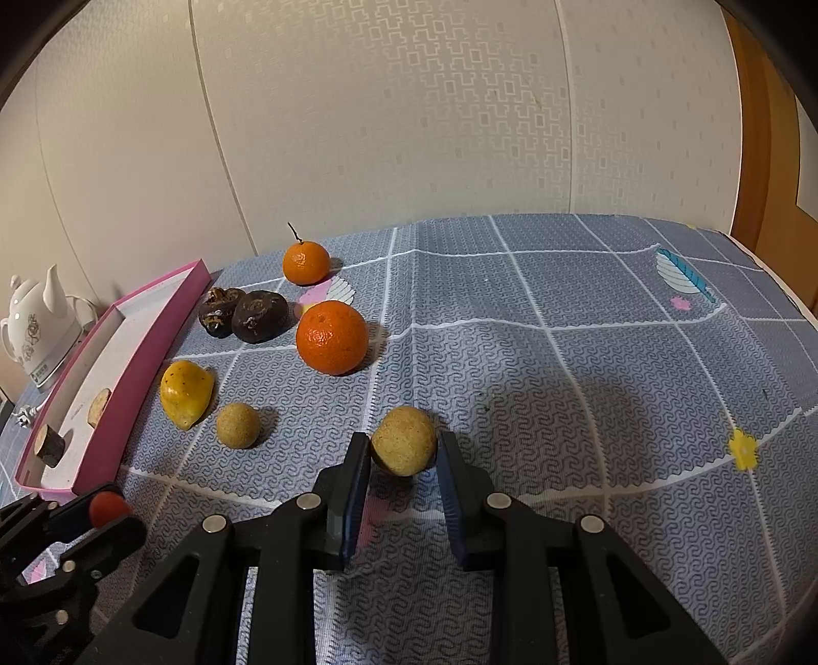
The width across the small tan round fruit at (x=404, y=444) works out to 0.02 meters.
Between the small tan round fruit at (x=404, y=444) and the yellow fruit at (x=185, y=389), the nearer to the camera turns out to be the small tan round fruit.
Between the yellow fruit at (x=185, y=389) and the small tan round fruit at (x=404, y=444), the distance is 0.14 meters.
